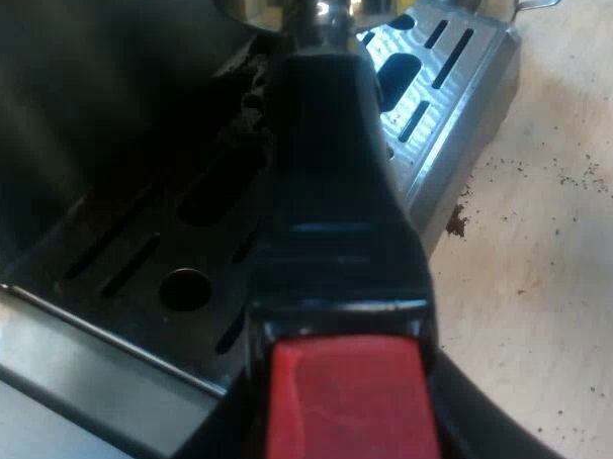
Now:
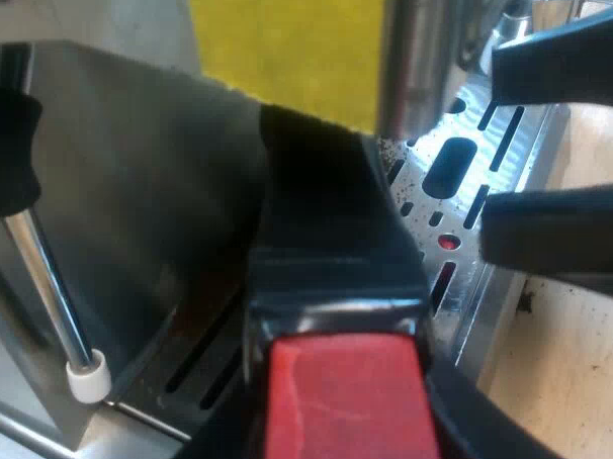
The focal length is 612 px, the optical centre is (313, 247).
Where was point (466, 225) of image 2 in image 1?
[401, 139]
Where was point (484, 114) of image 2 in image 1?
[432, 33]
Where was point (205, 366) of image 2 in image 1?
[110, 257]
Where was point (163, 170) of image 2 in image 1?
[63, 31]
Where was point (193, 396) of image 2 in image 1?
[94, 285]
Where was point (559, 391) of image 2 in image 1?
[483, 313]
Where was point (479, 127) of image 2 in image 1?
[426, 45]
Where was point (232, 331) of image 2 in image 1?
[143, 224]
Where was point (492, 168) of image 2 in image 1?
[434, 85]
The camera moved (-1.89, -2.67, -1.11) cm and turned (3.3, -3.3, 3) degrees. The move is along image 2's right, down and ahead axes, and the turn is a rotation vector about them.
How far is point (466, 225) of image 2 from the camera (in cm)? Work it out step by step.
Match in image 1: (401, 139)
Lens distortion: small
Without the rotation = (401, 139) rotated by (-3.3, 3.3, -3) degrees = (431, 169)
Shift in y = 169 - 225 = -56 px
Pixels from centre = 169 - 247 = -78 px
Depth = (focal length * move down - pixels from centre * move ahead) / shift = (612 * (-2.67) - (-78) * (-1.11)) / (-56) = (-1634.04 - 86.58) / (-56) = -1720.62 / (-56) = 30.7 cm
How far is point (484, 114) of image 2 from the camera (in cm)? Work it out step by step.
Match in image 1: (432, 33)
Lens distortion: small
Without the rotation = (432, 33) rotated by (-3.3, 3.3, -3) degrees = (456, 63)
Shift in y = 63 - 114 = -51 px
Pixels from centre = 63 - 247 = -184 px
Depth = (focal length * move down - pixels from centre * move ahead) / shift = (612 * (-2.67) - (-184) * (-1.11)) / (-51) = (-1634.04 - 204.24) / (-51) = -1838.28 / (-51) = 36.0 cm
